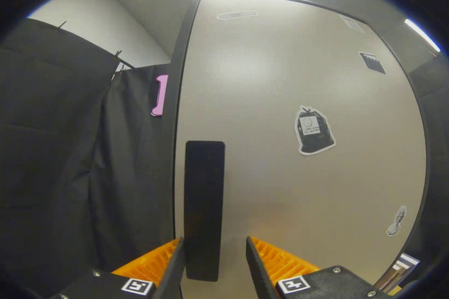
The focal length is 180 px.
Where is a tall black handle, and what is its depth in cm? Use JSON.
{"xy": [204, 207], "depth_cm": 13.0}
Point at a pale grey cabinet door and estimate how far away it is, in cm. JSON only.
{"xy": [301, 177], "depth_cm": 15.0}
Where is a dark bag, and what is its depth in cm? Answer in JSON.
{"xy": [314, 130], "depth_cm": 15.1}
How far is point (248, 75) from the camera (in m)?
0.16
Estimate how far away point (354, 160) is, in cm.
14.4
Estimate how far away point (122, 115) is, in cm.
100.8
